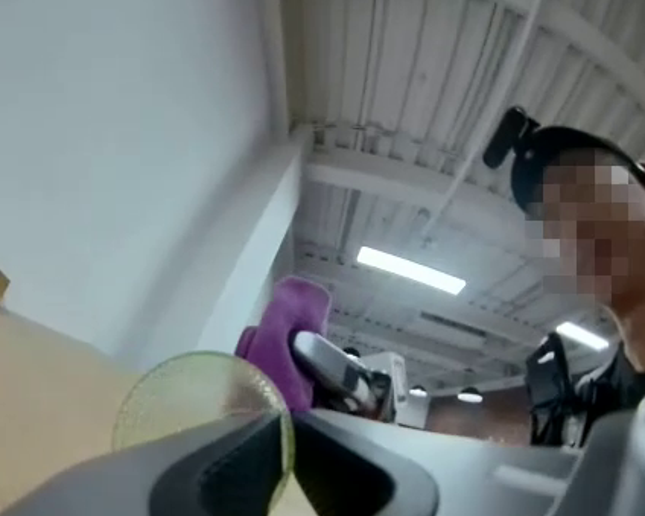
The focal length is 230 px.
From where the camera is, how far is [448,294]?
3081mm

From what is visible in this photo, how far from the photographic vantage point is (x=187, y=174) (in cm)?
88.4

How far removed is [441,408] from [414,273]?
338.3 cm

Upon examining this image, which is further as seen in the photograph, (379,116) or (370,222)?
(370,222)

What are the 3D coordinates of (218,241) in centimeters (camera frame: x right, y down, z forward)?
(-53.0, -9.9, 110.3)

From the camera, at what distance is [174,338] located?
31.55 inches

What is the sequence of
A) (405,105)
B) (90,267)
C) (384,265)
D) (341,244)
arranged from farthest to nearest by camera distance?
(341,244) > (384,265) > (405,105) > (90,267)

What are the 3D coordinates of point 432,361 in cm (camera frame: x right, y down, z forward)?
(225.7, 195.4, 416.5)

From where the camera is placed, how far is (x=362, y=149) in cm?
198.3

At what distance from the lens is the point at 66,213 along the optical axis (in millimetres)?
398

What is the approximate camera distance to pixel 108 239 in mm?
557

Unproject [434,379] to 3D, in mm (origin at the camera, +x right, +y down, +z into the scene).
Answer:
(2437, 2426, 4273)

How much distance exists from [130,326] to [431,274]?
8.207 ft

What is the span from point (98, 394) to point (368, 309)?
392.6 cm

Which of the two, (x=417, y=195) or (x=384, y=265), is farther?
(x=384, y=265)

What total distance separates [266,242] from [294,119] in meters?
1.169

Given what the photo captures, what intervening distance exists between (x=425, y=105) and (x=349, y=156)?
0.713 m

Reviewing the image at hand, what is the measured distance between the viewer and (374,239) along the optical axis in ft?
9.364

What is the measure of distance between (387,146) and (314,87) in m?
0.747

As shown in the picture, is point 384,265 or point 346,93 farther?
point 384,265

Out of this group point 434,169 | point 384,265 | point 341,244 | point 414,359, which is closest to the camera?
point 434,169

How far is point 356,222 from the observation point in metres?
2.713

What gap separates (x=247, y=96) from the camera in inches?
45.80
